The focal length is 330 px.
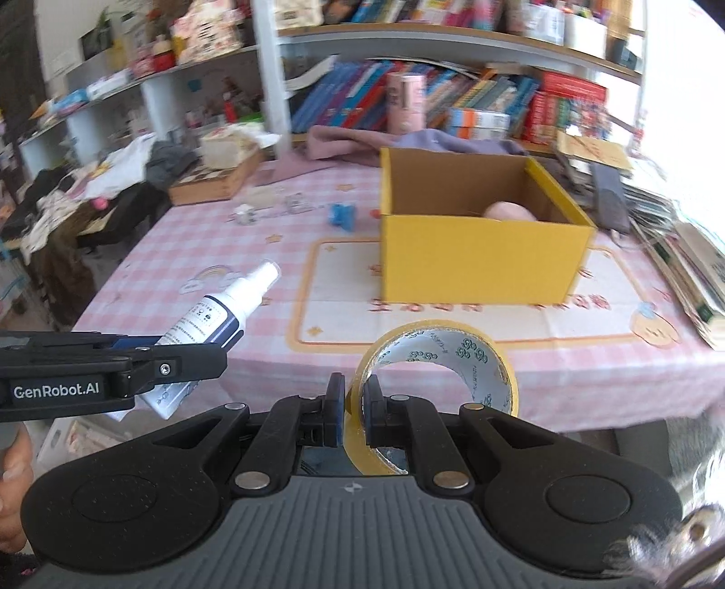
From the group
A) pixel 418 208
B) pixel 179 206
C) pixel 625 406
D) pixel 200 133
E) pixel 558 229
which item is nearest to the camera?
pixel 558 229

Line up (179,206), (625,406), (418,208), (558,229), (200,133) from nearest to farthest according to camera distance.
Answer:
(558,229) → (625,406) → (418,208) → (179,206) → (200,133)

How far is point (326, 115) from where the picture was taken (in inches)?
31.18

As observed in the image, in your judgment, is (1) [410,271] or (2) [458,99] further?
(2) [458,99]

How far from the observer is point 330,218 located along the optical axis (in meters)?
0.56

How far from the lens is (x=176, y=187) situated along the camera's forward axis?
2.079 ft

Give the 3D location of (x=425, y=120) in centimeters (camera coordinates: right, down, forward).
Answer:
(19.0, -45.9, 75.9)

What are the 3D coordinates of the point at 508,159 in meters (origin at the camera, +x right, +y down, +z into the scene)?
(0.250, -0.224, 0.460)

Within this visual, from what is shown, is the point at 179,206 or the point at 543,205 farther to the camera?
the point at 179,206

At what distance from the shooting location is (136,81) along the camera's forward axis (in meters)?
0.70

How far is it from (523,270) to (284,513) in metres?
0.37

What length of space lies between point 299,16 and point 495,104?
0.53m

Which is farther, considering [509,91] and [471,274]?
[509,91]

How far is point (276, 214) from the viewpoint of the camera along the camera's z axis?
58.7 cm

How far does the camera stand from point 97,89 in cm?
69.6

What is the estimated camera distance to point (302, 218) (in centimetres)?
56.7

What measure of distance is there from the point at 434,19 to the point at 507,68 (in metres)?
0.24

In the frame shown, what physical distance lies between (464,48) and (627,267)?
72.8 cm

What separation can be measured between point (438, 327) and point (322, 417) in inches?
3.01

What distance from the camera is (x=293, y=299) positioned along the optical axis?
421 mm

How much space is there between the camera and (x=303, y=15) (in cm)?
55.5

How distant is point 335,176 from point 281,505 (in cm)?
70.9

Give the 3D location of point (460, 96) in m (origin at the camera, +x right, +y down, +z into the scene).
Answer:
(0.278, -0.516, 0.708)
